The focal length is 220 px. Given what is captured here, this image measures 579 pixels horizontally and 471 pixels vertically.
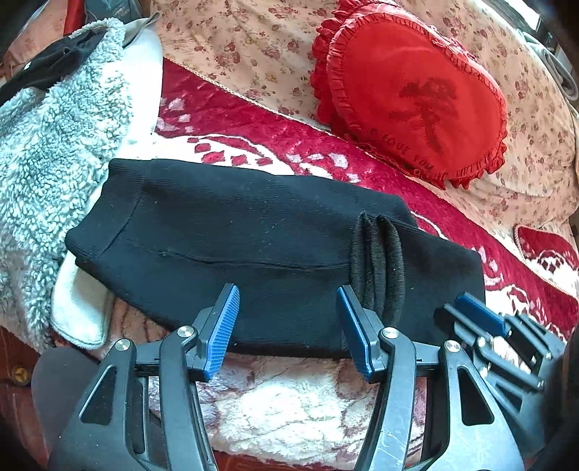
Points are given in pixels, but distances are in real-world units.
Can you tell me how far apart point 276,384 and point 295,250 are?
0.103 metres

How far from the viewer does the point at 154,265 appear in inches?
5.42

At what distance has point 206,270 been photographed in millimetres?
150

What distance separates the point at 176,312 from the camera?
127 mm

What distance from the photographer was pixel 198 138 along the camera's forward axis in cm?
26.3

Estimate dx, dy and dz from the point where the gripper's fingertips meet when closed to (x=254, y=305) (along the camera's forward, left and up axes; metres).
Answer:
(0.014, 0.022, -0.011)

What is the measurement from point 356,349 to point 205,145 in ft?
0.899

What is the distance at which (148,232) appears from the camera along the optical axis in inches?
5.82

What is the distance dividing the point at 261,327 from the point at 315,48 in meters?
0.433

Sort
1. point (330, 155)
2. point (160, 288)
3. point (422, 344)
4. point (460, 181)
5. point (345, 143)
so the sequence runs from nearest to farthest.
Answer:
point (422, 344), point (160, 288), point (330, 155), point (345, 143), point (460, 181)

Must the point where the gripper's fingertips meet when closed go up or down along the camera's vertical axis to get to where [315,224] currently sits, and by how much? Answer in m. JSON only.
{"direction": "up", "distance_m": 0.045}

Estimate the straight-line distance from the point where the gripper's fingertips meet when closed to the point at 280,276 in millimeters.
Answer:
27

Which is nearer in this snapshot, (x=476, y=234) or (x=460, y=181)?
(x=476, y=234)

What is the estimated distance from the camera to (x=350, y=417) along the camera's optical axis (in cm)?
13.4

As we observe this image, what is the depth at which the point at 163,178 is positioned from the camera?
165 mm

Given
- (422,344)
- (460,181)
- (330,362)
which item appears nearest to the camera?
(422,344)

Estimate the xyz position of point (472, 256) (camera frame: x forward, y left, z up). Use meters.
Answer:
(0.175, -0.197, -0.020)

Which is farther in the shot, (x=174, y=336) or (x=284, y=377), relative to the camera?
(x=284, y=377)

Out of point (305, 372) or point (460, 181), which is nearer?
point (305, 372)

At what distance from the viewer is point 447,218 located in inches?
10.31

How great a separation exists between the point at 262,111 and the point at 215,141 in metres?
0.102

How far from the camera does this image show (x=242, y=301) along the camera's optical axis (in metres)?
0.145

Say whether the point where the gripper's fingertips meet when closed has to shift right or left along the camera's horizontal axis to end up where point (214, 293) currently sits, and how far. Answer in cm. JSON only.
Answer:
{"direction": "left", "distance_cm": 4.9}

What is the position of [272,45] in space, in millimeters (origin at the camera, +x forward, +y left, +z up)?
(327, 28, 390)

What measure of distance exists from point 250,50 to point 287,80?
110mm

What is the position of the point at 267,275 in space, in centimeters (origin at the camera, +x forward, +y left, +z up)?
(15.5, 1.4, -2.7)

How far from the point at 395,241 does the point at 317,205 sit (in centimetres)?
7.0
